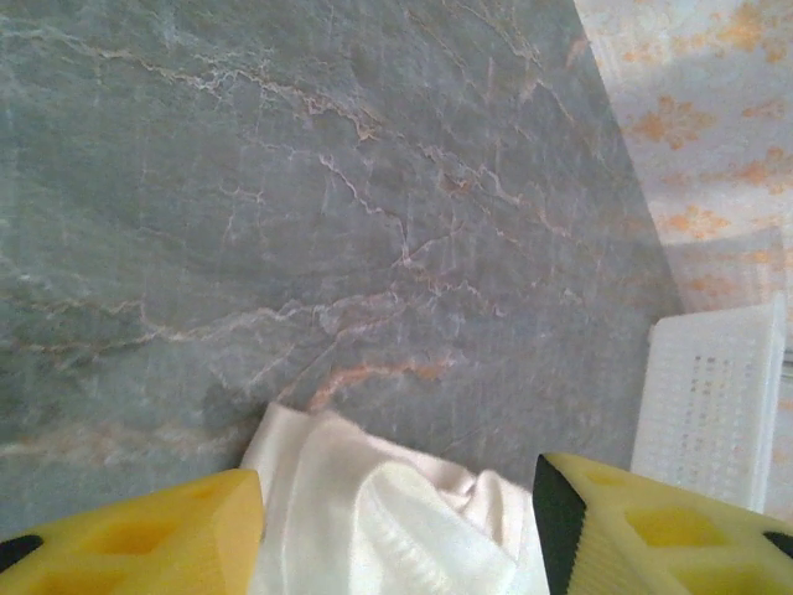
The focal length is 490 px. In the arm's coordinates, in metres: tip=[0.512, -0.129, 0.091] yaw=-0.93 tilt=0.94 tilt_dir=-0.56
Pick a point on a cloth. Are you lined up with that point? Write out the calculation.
Cloth: at (369, 515)
Going straight down, the gripper lands at: (198, 398)
Gap right in the image ≈ 0.025 m
Gap up in the image ≈ -0.033 m
Image right, in the arm's axes = (cos(yaw), sin(yaw)) = (cos(-0.93), sin(-0.93)) = (0.598, -0.802)
Image up, in the arm's axes = (-sin(yaw), cos(yaw)) = (0.802, 0.598)
Move = gap right × image right + gap up × image up = 0.025 × (0.598, -0.802) + (-0.033) × (0.802, 0.598) = (-0.012, -0.040) m
Target = tip + move = (0.512, -0.129) + (-0.012, -0.040) = (0.500, -0.169) m
Length of the move = √((-0.012)² + (-0.040)²) = 0.042 m
Lined up (within 0.02 m)? 0.042 ≥ 0.02, so no
